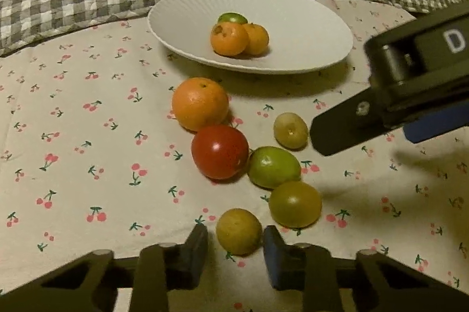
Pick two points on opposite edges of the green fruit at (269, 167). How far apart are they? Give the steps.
Physical span ~ 3.4 cm
Edge pixels: (248, 167), (300, 167)
Span in the image = 300 - 248 = 52 px
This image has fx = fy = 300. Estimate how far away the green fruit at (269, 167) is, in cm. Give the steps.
Distance from the camera = focal length * physical span / span in the image = 300 * 3.4 / 52 = 19.6 cm
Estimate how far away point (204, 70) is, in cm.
28.1
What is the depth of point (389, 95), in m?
0.072
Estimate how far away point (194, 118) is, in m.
0.215
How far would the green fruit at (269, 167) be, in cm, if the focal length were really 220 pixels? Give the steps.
Distance from the camera = focal length * physical span / span in the image = 220 * 3.4 / 52 = 14.4 cm
